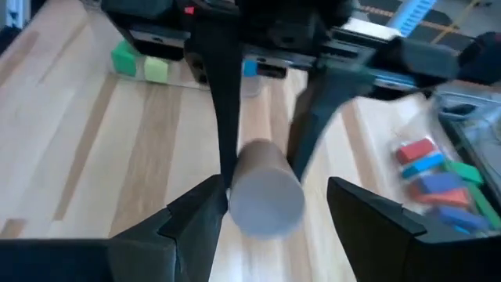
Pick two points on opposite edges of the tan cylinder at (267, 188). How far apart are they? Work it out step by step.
Real size ≈ 3.0 cm
Endpoints: (232, 188), (300, 188)
Size in pixels = 300 - 232 = 68 px
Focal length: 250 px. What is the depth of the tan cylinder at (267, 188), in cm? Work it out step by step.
Depth = focal length · real size / size in pixels = 250 · 3.0 / 68 = 11.0 cm
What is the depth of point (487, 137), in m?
0.47
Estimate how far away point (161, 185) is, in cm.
28.8
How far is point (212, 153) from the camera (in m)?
0.33
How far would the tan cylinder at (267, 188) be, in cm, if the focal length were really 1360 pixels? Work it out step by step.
Depth = focal length · real size / size in pixels = 1360 · 3.0 / 68 = 60.0 cm
